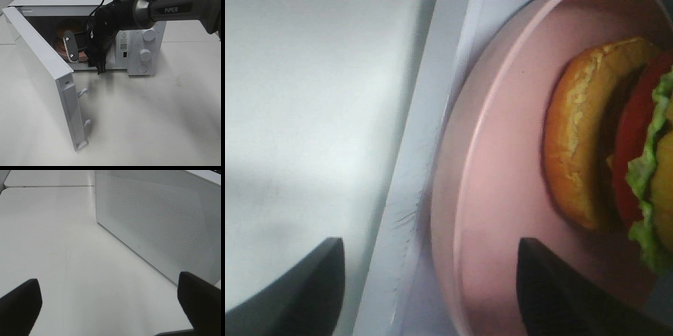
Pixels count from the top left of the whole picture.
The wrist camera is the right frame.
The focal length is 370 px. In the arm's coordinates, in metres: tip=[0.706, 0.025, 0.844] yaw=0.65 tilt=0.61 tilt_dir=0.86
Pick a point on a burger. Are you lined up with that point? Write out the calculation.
Burger: at (582, 128)
Where the gripper would land if lowered vertically: (328, 190)
Error right in the picture: about 0.114 m
Error up in the picture: about 0.031 m
Picture right, in the arm's axes = (cos(yaw), sin(yaw)) = (cos(0.65), sin(0.65)) = (0.796, 0.605)
Picture up, in the arm's axes = (-sin(yaw), cos(yaw)) = (-0.605, 0.796)
Move = error right * picture right + error up * picture up = 0.114 * (0.796, 0.605) + 0.031 * (-0.605, 0.796) = (0.072, 0.094) m
Target = tip + move = (0.706, 0.025) + (0.072, 0.094) = (0.778, 0.119) m
Length of the move = sqrt(0.072^2 + 0.094^2) = 0.118 m
Lined up (within 0.02 m)? 0.118 >= 0.02, so no
